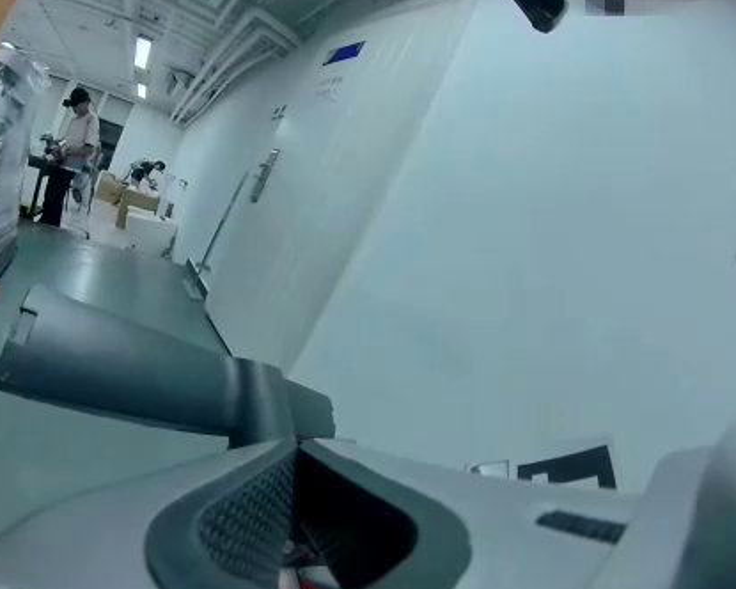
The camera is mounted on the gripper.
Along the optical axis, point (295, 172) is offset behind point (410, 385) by 21.9 inches.
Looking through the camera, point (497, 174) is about 27.7 inches away.
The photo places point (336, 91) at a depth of 48.1 inches.
